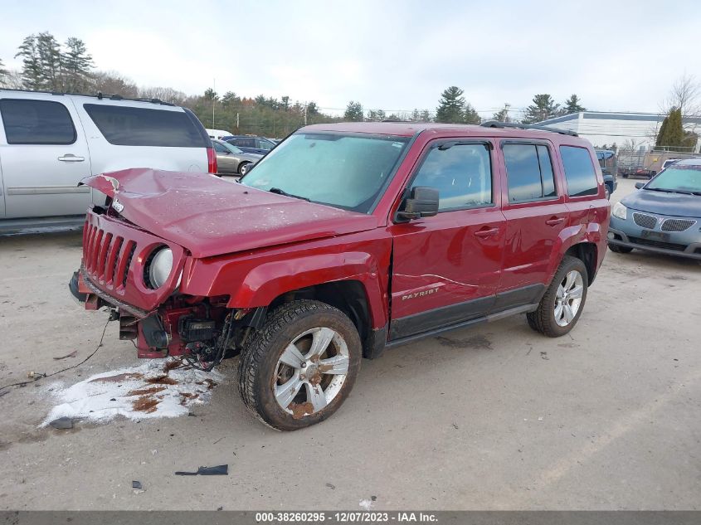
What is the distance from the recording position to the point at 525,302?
182 inches

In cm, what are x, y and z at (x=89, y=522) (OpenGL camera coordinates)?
(-118, -117, -242)

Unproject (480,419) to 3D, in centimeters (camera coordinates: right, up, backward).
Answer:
(86, -104, -355)

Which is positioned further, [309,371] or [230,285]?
[309,371]

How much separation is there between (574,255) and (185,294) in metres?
3.98

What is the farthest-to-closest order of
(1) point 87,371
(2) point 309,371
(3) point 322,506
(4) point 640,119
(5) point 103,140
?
(4) point 640,119 > (5) point 103,140 > (1) point 87,371 > (2) point 309,371 > (3) point 322,506

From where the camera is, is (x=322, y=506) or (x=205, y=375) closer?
(x=322, y=506)

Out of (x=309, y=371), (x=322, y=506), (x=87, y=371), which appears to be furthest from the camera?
(x=87, y=371)

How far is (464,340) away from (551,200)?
1.47 metres

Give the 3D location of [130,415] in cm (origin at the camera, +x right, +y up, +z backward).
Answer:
(-135, -94, -329)

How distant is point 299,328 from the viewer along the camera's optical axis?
9.99 ft

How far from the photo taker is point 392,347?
12.0 feet

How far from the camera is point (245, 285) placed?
2.74 meters

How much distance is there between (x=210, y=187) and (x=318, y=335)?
134 centimetres

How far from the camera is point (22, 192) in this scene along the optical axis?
22.1ft

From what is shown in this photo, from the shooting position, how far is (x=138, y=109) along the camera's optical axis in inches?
301

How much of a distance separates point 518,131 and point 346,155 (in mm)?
1608

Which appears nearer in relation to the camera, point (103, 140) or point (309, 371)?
point (309, 371)

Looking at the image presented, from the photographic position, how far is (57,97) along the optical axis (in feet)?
23.2

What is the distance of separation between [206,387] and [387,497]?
61.5 inches

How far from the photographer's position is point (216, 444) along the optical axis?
3080 millimetres

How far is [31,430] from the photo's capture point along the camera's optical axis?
308 cm

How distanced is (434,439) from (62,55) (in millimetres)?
55013
